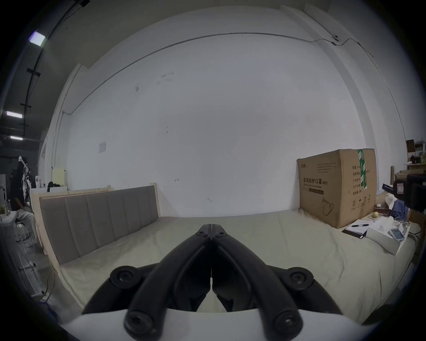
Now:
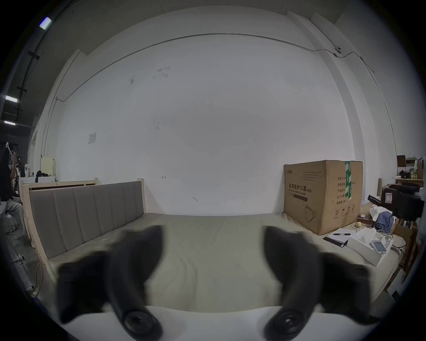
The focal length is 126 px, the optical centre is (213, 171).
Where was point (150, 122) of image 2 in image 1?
[159, 126]
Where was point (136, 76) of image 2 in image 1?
[141, 83]
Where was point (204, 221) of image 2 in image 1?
[220, 222]
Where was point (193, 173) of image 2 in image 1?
[206, 174]
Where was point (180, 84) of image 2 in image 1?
[186, 87]
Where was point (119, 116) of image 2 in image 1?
[127, 123]
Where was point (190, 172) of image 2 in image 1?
[203, 173]
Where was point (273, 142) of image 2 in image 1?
[284, 137]
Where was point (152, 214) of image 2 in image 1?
[167, 218]
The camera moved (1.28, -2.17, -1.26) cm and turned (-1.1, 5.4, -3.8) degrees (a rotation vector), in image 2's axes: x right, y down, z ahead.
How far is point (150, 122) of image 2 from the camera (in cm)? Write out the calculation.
Same point in image 1: (159, 126)
Lens distortion: too large to triangulate
Estimated depth ≈ 127.6 cm
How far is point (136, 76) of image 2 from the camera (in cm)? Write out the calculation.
Same point in image 1: (141, 83)
Lens distortion: too large to triangulate
Estimated depth ≈ 130.8 cm
